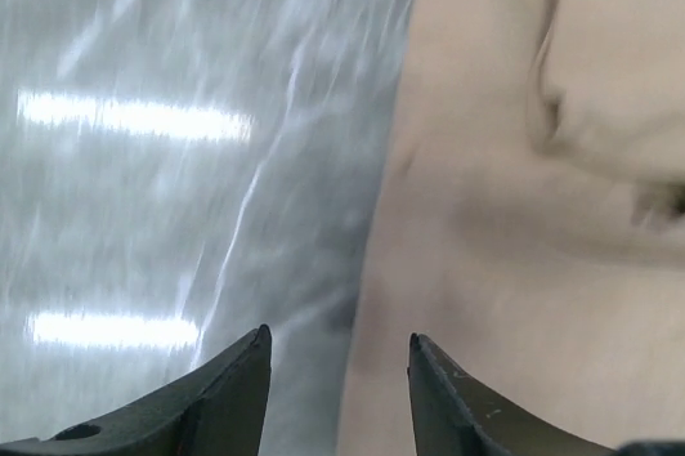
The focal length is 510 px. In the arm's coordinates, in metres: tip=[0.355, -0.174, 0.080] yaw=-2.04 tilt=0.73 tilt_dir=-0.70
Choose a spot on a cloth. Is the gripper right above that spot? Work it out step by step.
Cloth: at (622, 327)
Spot straight below the gripper: (315, 298)
Offset right in the image ≈ 0.143 m
Offset up in the image ≈ -0.017 m
Image right, in the arm's axes = (cos(yaw), sin(yaw)) = (cos(-2.04), sin(-2.04)) = (-0.452, -0.892)
Image up, in the arm's axes = (-sin(yaw), cos(yaw)) = (0.892, -0.452)
Move = offset right × image right + offset up × image up = 0.143 × (-0.452, -0.892) + (-0.017) × (0.892, -0.452) = (-0.080, -0.120) m
New position = tip + move = (0.355, -0.174) + (-0.080, -0.120) = (0.275, -0.294) m
Length of the move = √((-0.080)² + (-0.120)²) = 0.144 m
Lined up (within 0.02 m)? 0.144 ≥ 0.02, so no
